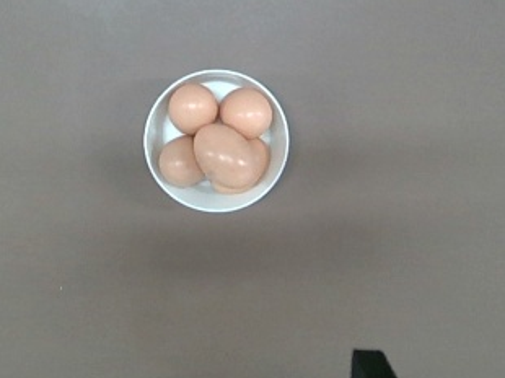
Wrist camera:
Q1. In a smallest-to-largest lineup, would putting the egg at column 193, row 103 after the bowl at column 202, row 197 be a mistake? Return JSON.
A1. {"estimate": "yes"}

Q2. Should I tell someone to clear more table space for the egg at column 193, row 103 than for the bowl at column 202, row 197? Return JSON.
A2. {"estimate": "no"}

